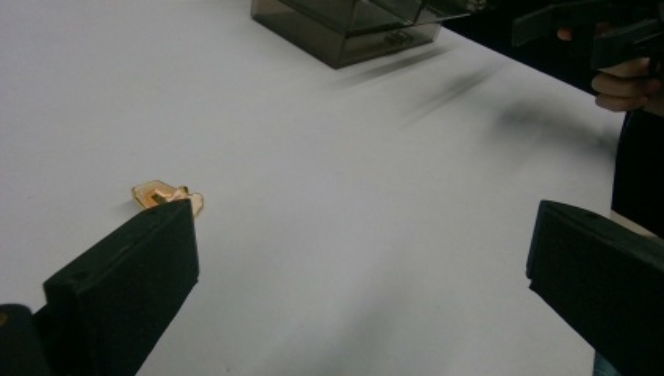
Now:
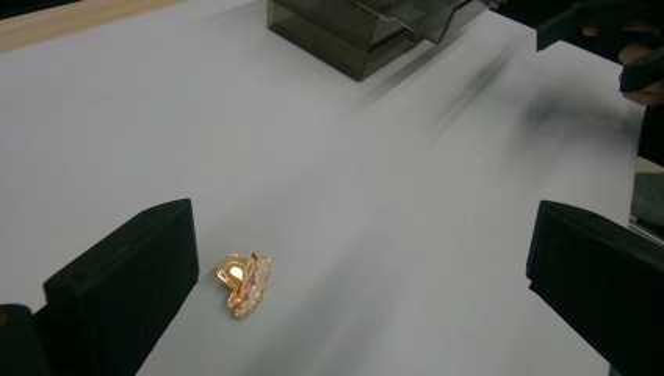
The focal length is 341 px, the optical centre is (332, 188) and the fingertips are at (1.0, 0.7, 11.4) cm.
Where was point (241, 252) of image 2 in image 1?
[169, 182]
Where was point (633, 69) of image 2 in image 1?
[602, 40]
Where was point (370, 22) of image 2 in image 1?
[348, 4]
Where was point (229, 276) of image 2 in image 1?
[148, 200]
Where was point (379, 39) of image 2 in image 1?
[358, 29]
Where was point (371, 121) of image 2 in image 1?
[344, 101]
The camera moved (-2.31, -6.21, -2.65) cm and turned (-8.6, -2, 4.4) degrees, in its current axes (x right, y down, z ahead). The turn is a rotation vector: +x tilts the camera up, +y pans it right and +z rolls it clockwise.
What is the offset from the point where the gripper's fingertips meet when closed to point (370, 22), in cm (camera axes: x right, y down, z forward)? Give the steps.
In image 1: (348, 4)
Lens distortion: small
With the camera's turn undone = (348, 4) rotated by (8.6, 2, -4.4) degrees = (344, -70)
Shift in y = -70 − 22 = -92 px
Pixels from centre = -70 − 188 = -258 px
Depth = (focal length × move down − pixels from centre × move ahead) / shift = (341 × (-6.21) − (-258) × (-2.65)) / (-92) = (-2117.61 − 683.7) / (-92) = -2801.31 / (-92) = 30.4 cm
Right of the camera = (x − centre x) × depth / focal length = (370 − 332) × 30.4 / 341 = 3.4 cm
Down from the camera = (y − centre y) × depth / focal length = (22 − 188) × 30.4 / 341 = -14.8 cm
From the fingertips = (right, down, depth) − fingertips = (3.4, -14.8, 30.4) − (1.0, 0.7, 11.4) = (2.4, -15.5, 19.0) cm
Would closing now pinch that exact spot? no
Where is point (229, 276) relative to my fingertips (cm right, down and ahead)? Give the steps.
In image 1: (148, 200)
Lens distortion: small
With the camera's turn undone = (148, 200) rotated by (8.6, 2, -4.4) degrees = (162, 162)
Shift in y = 162 − 276 = -114 px
Pixels from centre = 162 − 188 = -26 px
Depth = (focal length × move down − pixels from centre × move ahead) / shift = (341 × (-6.21) − (-26) × (-2.65)) / (-114) = (-2117.61 − 68.9) / (-114) = -2186.51 / (-114) = 19.2 cm
Right of the camera = (x − centre x) × depth / focal length = (229 − 332) × 19.2 / 341 = -5.8 cm
Down from the camera = (y − centre y) × depth / focal length = (276 − 188) × 19.2 / 341 = 5.0 cm
From the fingertips = (right, down, depth) − fingertips = (-5.8, 5.0, 19.2) − (1.0, 0.7, 11.4) = (-6.8, 4.3, 7.8) cm
Would closing now pinch that exact spot? no
